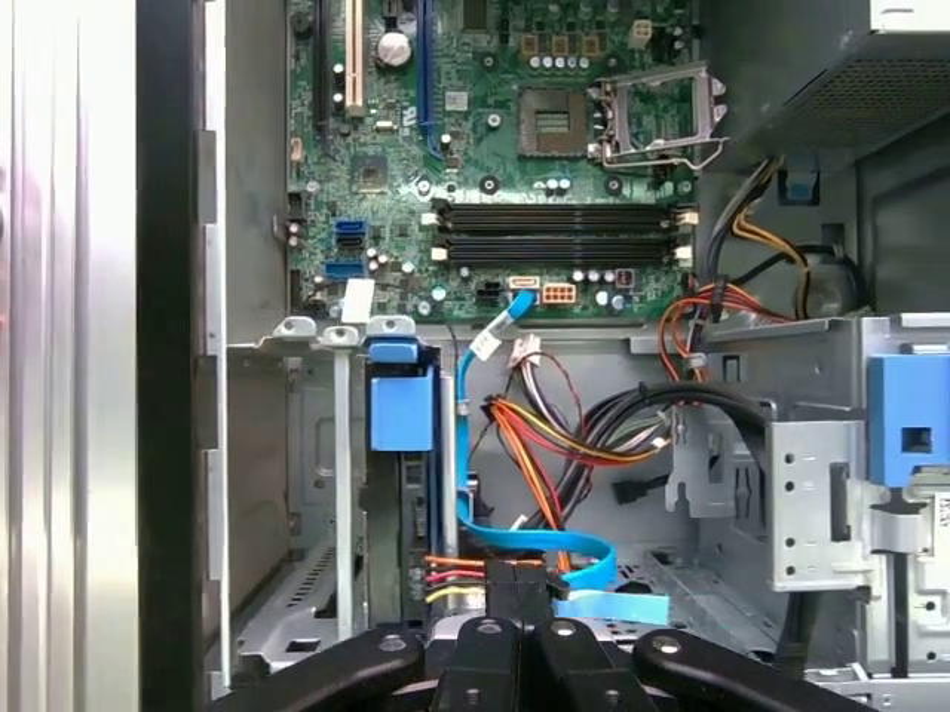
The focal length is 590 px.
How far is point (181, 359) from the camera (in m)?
0.193
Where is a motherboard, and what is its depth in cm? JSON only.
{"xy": [490, 149], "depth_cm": 35.4}
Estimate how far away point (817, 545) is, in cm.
20.9
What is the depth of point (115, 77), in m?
0.365
